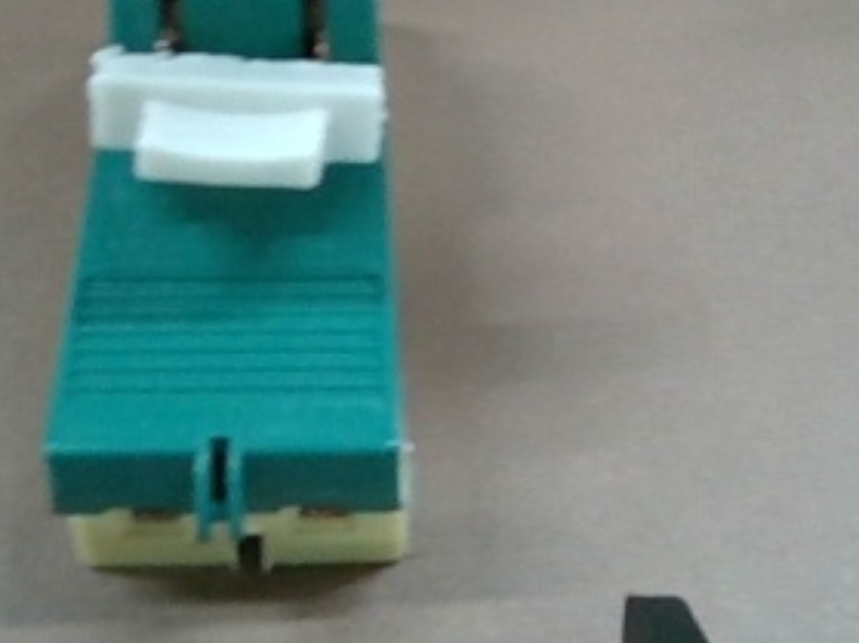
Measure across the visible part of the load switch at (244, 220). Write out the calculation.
Physical size ≈ 4.3 cm
Edge pixels: (81, 223), (388, 218)
Size in pixels = √((388 − 81)² + (223 − 218)²) = 307 px
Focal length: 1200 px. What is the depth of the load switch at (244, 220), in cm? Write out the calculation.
Depth = focal length × physical size ÷ size in pixels = 1200 × 4.3 ÷ 307 = 16.8 cm
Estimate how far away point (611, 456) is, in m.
0.17
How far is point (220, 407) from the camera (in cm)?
14.7
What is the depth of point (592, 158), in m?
0.22
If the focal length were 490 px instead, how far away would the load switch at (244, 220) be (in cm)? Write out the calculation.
Depth = focal length × physical size ÷ size in pixels = 490 × 4.3 ÷ 307 = 6.9 cm
